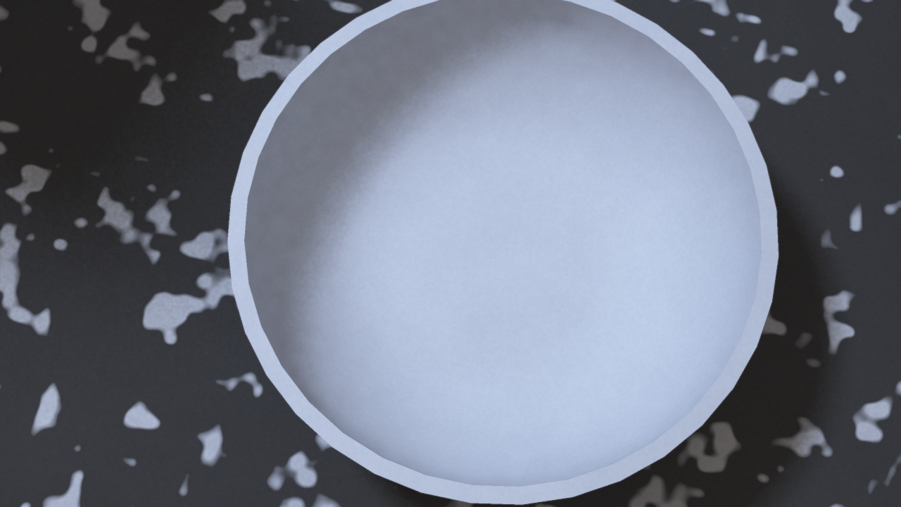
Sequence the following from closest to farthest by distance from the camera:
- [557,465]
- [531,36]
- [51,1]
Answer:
[557,465]
[531,36]
[51,1]

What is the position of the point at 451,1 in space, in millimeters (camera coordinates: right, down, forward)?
(0, -48, 242)

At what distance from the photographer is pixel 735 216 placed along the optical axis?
238 millimetres

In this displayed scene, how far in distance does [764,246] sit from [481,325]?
0.057 metres

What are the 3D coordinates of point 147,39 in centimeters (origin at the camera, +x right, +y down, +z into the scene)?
(-6.5, -4.6, 27.4)

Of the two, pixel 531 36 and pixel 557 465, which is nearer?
pixel 557 465

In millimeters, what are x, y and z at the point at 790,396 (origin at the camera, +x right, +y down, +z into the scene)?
(67, 28, 250)

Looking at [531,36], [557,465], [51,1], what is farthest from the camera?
[51,1]

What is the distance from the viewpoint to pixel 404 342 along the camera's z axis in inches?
9.84

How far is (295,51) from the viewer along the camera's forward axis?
272mm

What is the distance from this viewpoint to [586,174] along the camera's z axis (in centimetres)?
25.9

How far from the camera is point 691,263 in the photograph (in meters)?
0.246

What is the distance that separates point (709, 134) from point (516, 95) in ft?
0.134

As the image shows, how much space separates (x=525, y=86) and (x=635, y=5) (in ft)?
0.117

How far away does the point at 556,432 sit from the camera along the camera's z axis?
0.783 feet

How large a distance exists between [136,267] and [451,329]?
0.066 meters

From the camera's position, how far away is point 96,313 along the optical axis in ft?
0.842

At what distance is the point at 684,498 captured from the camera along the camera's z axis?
0.803 ft

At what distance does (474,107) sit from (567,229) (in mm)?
32

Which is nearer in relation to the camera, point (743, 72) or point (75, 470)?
point (75, 470)

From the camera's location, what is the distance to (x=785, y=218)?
26.0 cm

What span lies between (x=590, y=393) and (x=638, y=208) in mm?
39

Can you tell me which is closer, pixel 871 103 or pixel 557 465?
pixel 557 465
